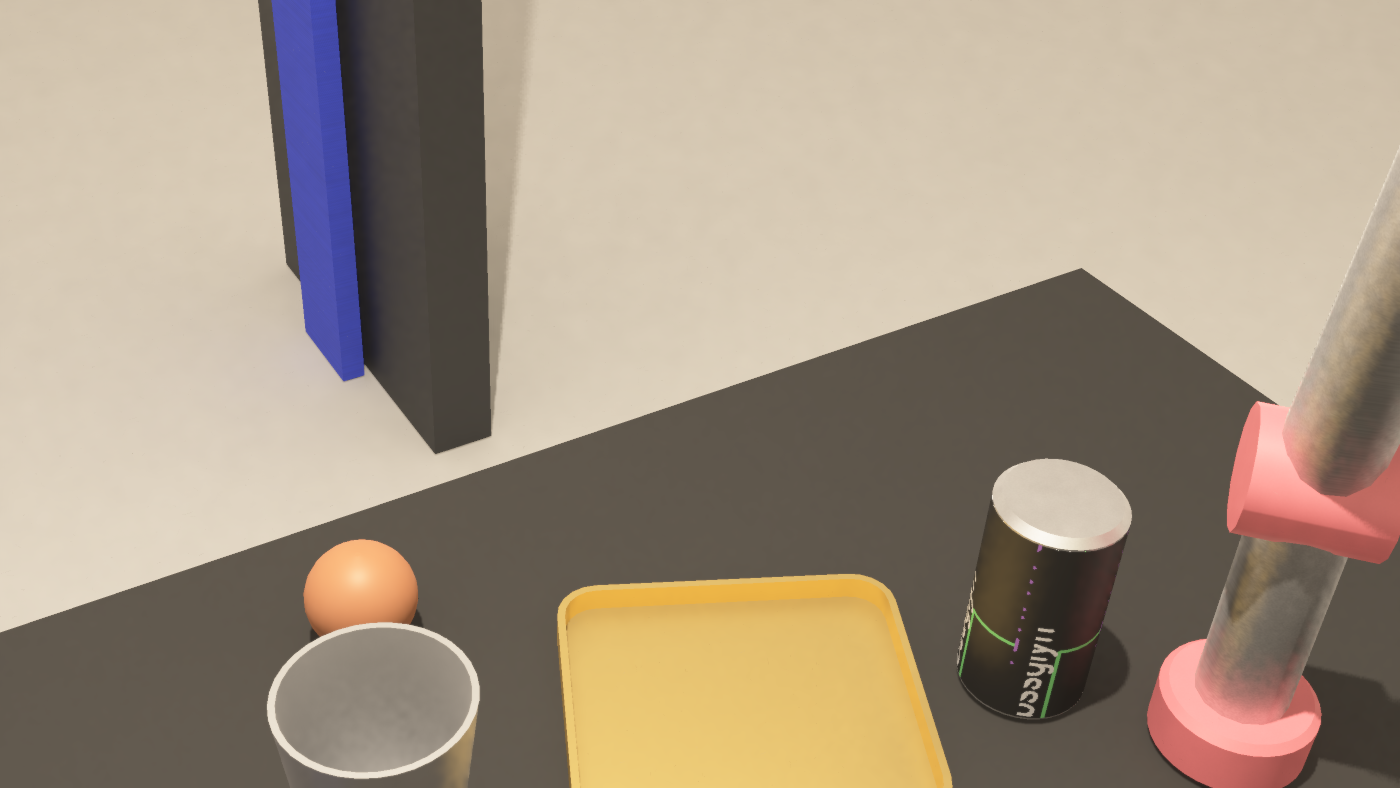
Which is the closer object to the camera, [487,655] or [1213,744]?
[1213,744]

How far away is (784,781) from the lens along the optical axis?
789 mm

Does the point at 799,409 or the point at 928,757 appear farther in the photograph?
the point at 799,409

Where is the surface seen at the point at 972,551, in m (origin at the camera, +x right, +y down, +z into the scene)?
(0.154, 0.089, 0.934)

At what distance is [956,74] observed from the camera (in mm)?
3470

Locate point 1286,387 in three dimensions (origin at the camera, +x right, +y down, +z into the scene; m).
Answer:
(0.931, -0.010, 2.624)

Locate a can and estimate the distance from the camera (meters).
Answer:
(1041, 587), 0.777 meters

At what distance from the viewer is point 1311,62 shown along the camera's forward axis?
3622mm

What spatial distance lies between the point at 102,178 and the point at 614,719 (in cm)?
240.7

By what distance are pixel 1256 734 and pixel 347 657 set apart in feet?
1.40

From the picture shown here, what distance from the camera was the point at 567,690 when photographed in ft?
2.66

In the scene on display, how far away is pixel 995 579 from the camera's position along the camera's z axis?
0.79 meters

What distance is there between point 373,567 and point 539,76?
8.666 feet

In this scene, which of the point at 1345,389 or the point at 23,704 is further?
the point at 23,704

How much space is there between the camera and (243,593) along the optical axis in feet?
2.87

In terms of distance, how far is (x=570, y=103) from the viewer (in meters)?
3.26

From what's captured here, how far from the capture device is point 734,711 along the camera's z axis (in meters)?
0.82

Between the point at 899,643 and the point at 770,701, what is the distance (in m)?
0.08
